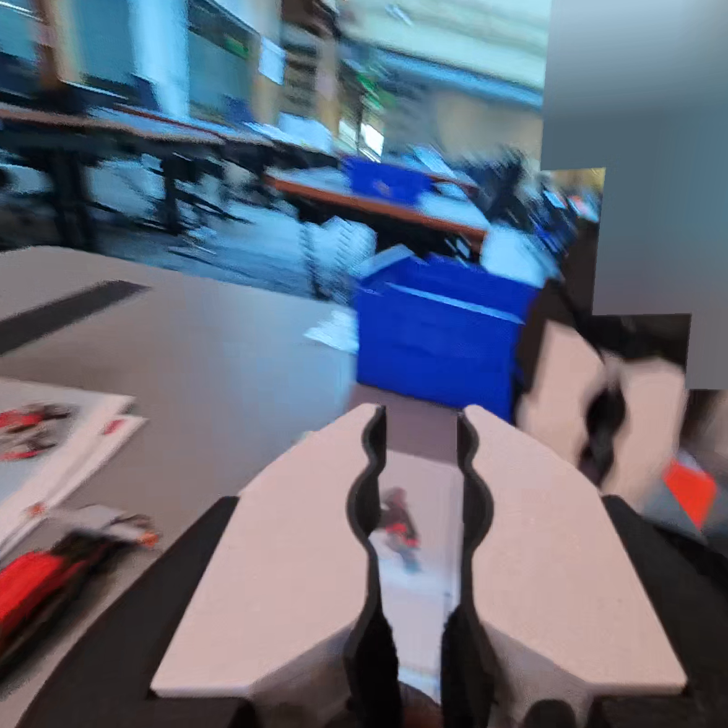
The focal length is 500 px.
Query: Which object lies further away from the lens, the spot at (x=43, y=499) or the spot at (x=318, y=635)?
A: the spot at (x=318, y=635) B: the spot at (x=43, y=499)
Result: B
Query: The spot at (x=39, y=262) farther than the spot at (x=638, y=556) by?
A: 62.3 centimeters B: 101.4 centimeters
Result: A
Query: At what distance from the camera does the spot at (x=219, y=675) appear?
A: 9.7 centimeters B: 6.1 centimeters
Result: B
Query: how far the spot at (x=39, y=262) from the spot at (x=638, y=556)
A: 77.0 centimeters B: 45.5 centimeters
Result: A
